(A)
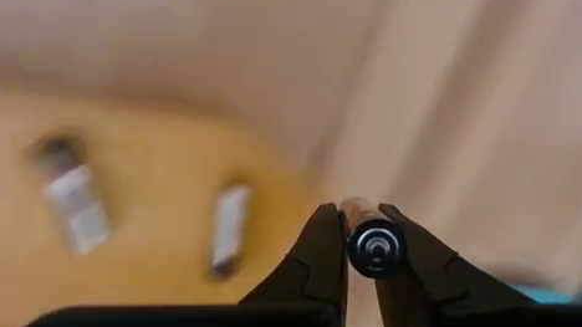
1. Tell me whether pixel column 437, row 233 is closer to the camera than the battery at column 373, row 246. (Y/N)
N
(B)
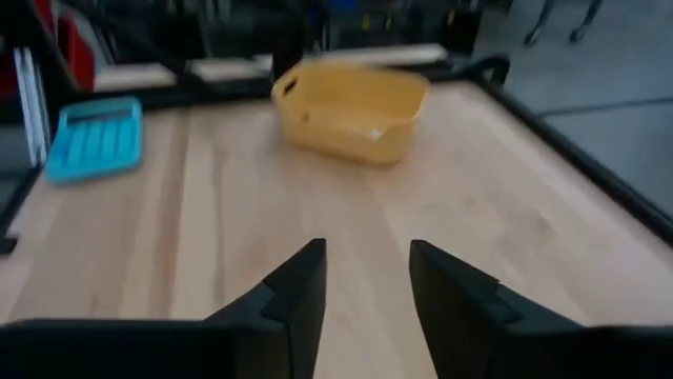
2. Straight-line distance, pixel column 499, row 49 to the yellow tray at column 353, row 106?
About 3105 millimetres
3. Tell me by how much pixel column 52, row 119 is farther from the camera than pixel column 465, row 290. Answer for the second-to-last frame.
About 115 millimetres
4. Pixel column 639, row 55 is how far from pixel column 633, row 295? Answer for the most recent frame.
About 3892 millimetres
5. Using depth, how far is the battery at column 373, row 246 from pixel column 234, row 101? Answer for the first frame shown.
About 128 millimetres
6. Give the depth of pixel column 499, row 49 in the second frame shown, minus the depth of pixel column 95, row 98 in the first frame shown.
2865 millimetres
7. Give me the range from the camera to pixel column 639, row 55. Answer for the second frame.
About 3044 millimetres
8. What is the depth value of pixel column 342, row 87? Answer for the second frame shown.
About 534 millimetres
